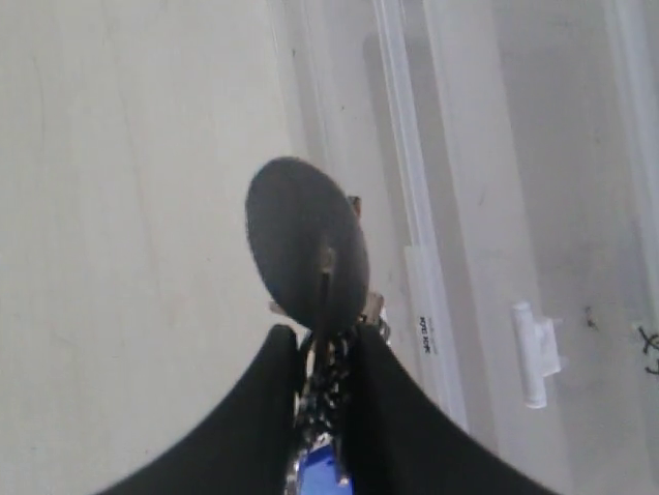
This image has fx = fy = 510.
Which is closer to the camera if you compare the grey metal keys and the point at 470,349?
the grey metal keys
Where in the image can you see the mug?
not in this picture
